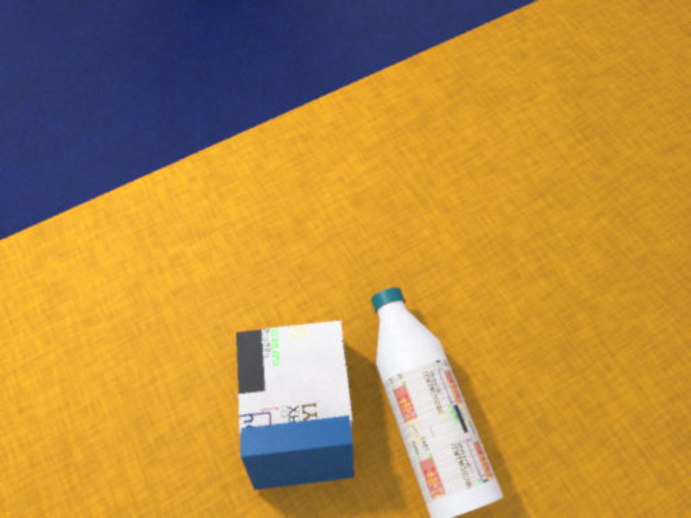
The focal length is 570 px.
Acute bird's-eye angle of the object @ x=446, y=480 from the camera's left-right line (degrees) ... 72
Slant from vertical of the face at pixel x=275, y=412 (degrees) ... 90
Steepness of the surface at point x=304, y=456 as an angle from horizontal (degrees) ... 72
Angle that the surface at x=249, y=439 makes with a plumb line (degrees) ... 73
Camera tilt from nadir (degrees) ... 25
